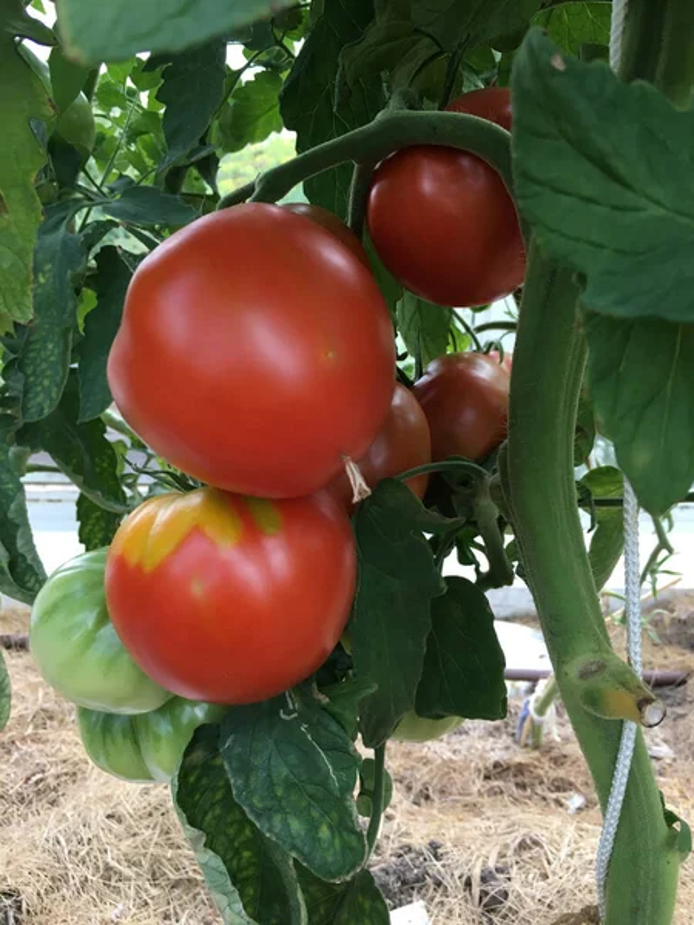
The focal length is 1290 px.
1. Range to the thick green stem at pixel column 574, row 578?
Estimated at 16.1 inches.
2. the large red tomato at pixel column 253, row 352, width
Probably around 3.4 inches.
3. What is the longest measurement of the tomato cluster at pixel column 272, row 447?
Looks like 9.6 inches.
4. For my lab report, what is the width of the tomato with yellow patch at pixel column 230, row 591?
3.1 inches wide.
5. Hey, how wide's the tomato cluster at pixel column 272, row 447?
I'd estimate 6.3 inches.
